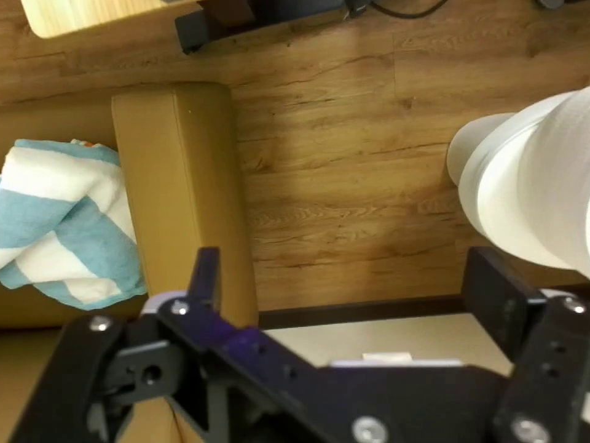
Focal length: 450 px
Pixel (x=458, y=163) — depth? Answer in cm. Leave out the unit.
122.4

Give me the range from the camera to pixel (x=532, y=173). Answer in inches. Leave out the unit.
32.8

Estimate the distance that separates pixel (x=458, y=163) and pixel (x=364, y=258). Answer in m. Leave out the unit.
0.421

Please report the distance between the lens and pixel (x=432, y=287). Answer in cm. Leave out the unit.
150.3

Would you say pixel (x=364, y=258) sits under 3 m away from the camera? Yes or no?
yes

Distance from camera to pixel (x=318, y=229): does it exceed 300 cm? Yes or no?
no

